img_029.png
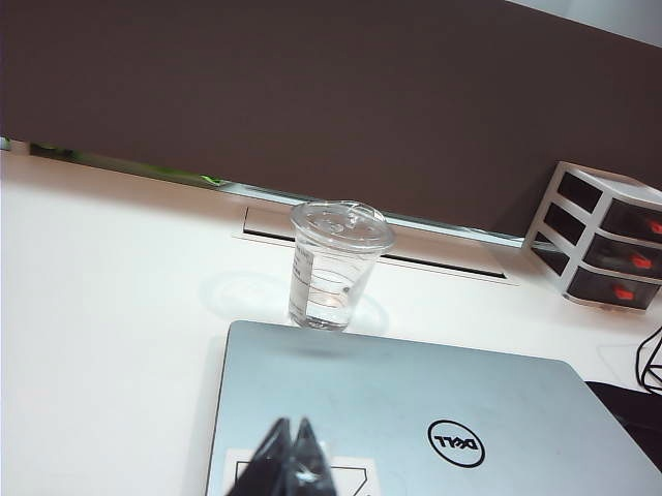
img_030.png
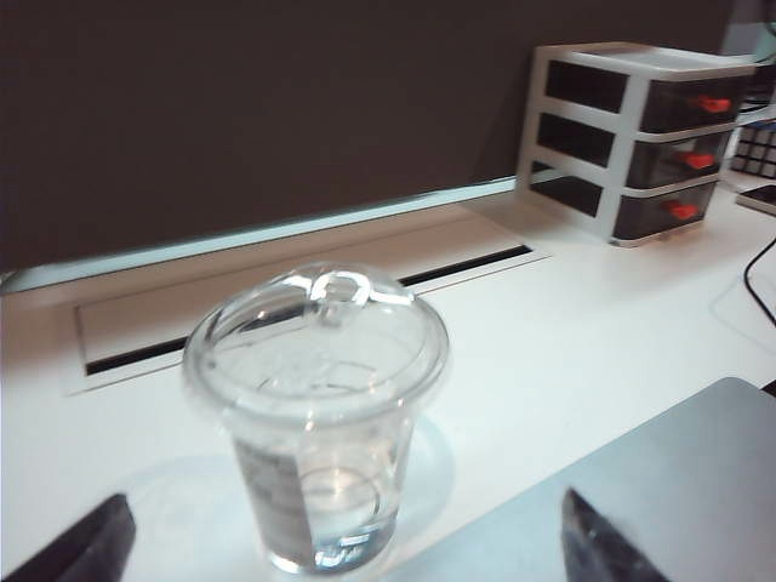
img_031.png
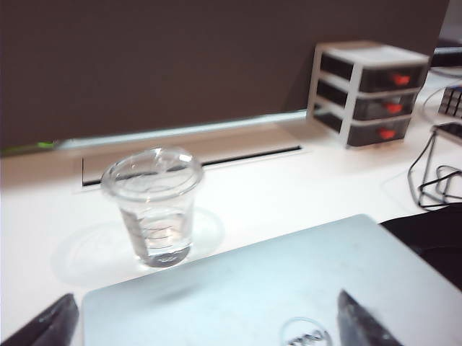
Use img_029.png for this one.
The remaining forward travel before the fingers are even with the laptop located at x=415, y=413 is 6.9in.
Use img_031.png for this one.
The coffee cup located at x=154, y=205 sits 8.0in from the gripper's fingertips.
